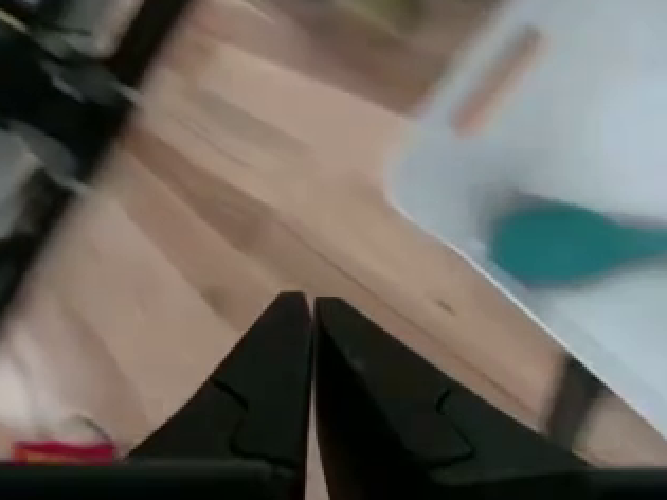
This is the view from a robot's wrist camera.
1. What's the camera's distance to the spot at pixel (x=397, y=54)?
About 44.8 cm
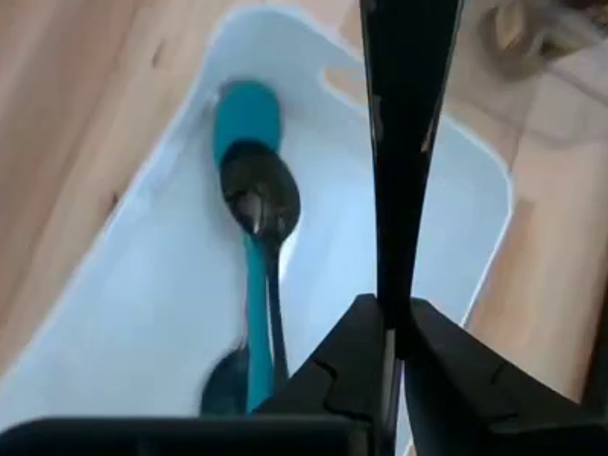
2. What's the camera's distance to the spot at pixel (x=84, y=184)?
About 24.0 cm
